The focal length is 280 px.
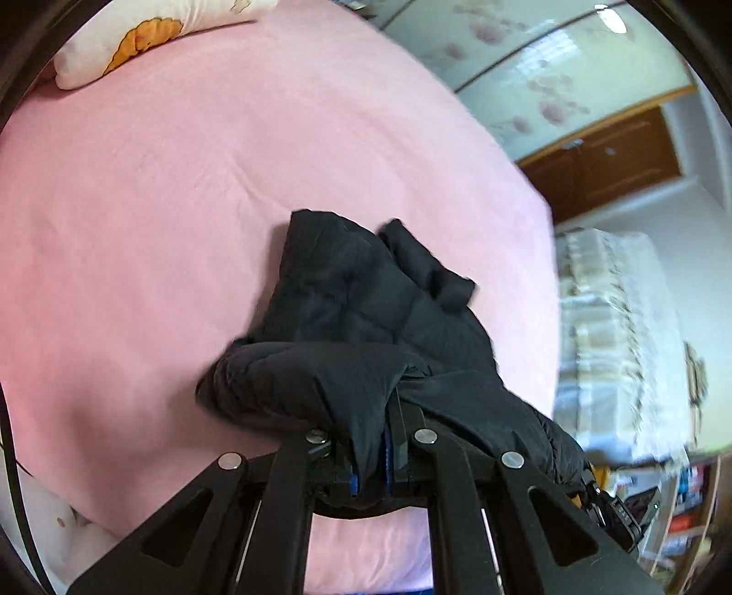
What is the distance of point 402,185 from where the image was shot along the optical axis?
524 millimetres

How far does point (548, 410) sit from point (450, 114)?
108.9cm

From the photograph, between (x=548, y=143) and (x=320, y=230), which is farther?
(x=548, y=143)

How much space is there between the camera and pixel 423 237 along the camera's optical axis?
51.7 cm

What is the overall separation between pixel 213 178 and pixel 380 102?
1.690 feet

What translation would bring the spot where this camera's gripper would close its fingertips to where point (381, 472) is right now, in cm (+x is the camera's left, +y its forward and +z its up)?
(-0.6, -5.2, -1.6)

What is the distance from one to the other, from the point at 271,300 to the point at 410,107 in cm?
72.3

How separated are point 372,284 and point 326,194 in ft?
0.538

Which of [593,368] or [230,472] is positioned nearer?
[230,472]

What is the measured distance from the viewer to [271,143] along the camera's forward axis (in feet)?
1.194

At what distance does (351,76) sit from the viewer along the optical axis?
54.6 centimetres

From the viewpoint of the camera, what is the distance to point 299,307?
0.305m

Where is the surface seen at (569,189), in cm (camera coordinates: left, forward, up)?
(-201.6, 205.1, 118.7)

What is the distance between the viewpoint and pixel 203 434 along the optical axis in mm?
238

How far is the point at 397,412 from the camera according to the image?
0.308 feet

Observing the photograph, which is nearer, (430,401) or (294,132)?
(430,401)

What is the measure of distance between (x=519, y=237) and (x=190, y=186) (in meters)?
0.944

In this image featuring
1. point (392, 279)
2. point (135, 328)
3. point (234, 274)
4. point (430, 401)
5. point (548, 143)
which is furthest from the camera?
point (548, 143)

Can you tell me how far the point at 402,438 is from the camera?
0.080m

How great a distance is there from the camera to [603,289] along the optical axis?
3.917 ft

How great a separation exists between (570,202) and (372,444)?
314.6 cm

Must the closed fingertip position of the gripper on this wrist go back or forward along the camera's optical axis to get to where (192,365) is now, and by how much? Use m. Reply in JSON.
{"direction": "forward", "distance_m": 0.119}

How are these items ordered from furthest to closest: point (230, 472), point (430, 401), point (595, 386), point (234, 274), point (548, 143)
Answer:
point (548, 143), point (595, 386), point (234, 274), point (430, 401), point (230, 472)

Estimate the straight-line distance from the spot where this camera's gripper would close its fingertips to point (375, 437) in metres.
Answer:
0.047

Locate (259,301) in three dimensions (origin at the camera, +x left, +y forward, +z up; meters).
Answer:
(0.120, 0.309, 0.009)

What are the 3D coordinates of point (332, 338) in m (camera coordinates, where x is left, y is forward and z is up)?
(0.037, 0.324, -0.033)

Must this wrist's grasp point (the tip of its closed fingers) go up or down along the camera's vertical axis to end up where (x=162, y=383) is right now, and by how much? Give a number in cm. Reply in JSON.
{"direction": "down", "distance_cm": 3.9}
